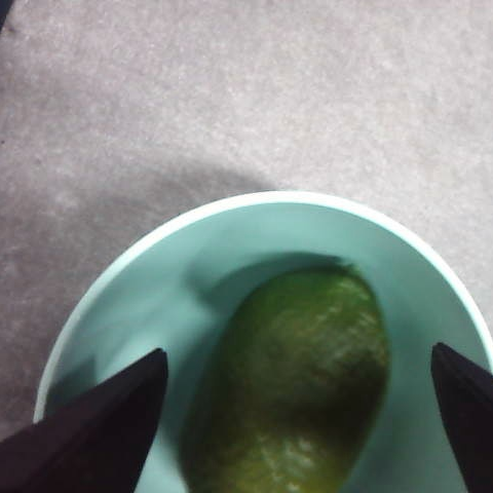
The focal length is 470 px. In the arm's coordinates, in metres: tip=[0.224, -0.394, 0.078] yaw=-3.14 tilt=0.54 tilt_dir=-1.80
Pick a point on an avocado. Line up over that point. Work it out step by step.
Avocado: pixel (294, 381)
Spot straight below the gripper: (304, 358)
Offset right in the picture ≈ -0.002 m
Offset up in the picture ≈ -0.006 m
Picture right, in the arm's axes = (cos(yaw), sin(yaw)) = (cos(-3.14), sin(-3.14)) = (-1.000, -0.002)
Picture up, in the arm's axes = (-sin(yaw), cos(yaw)) = (0.002, -1.000)
Move = offset right × picture right + offset up × picture up = -0.002 × (-1.000, -0.002) + (-0.006) × (0.002, -1.000) = (0.002, 0.006) m
Goal = tip + move = (0.224, -0.394) + (0.002, 0.006) = (0.226, -0.388) m
Distance to move = √(0.002² + 0.006²) = 0.006 m
Lined up already (within 0.02 m)? 0.006 < 0.02, so yes
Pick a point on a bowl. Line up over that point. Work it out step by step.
Bowl: pixel (169, 276)
Spot straight below the gripper: (304, 358)
Offset right in the picture ≈ -0.039 m
Offset up in the picture ≈ 0.023 m
Picture right, in the arm's axes = (cos(yaw), sin(yaw)) = (cos(-3.14), sin(-3.14)) = (-1.000, -0.002)
Picture up, in the arm's axes = (-sin(yaw), cos(yaw)) = (0.002, -1.000)
Move = offset right × picture right + offset up × picture up = -0.039 × (-1.000, -0.002) + 0.023 × (0.002, -1.000) = (0.039, -0.023) m
Goal = tip + move = (0.224, -0.394) + (0.039, -0.023) = (0.263, -0.417) m
Distance to move = √(0.039² + (-0.023)²) = 0.045 m
Lined up already (within 0.02 m)? 0.045 ≥ 0.02, so no
